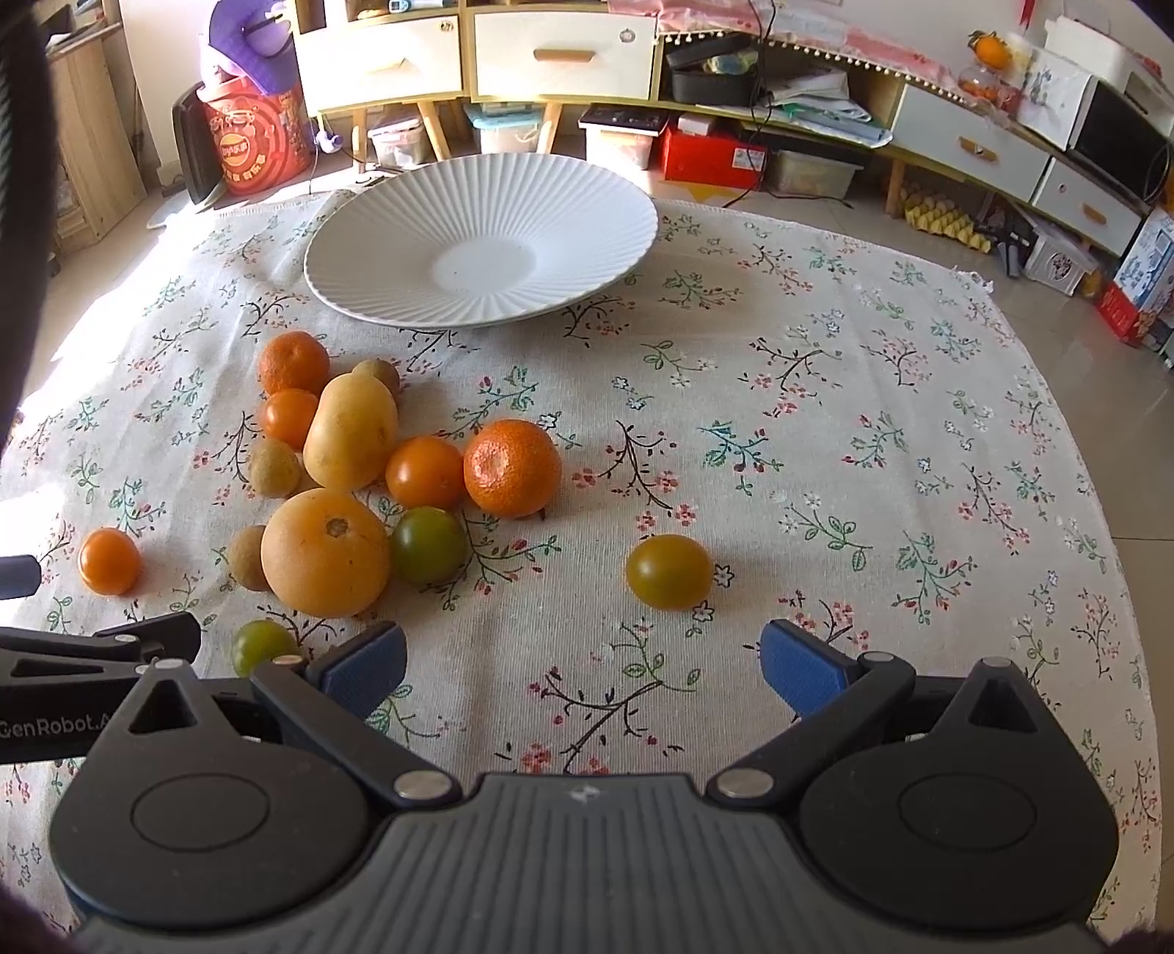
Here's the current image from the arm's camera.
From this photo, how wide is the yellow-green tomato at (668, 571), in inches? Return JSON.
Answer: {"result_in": 1.3}
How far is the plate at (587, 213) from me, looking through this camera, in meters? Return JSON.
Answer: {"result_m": 0.316}
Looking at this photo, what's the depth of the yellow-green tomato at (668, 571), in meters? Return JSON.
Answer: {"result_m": 0.186}
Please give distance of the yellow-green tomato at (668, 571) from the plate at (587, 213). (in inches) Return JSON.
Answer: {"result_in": 9.7}
